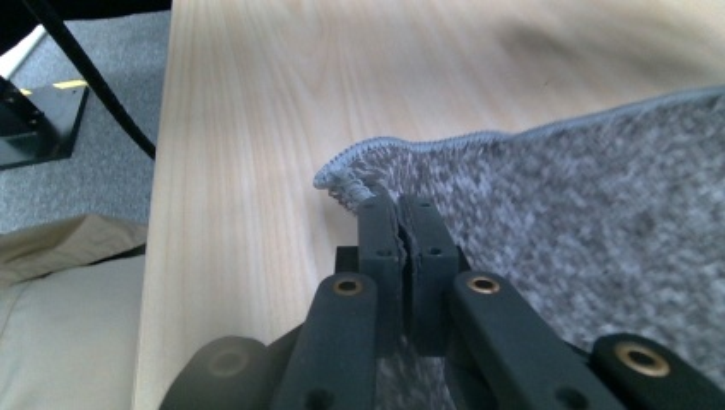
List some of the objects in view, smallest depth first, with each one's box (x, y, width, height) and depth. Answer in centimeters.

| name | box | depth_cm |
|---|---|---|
| beige cushion | [0, 256, 145, 154] | 17.3 |
| beige cushion | [0, 215, 147, 72] | 24.7 |
| black metal base | [0, 85, 89, 86] | 113.2 |

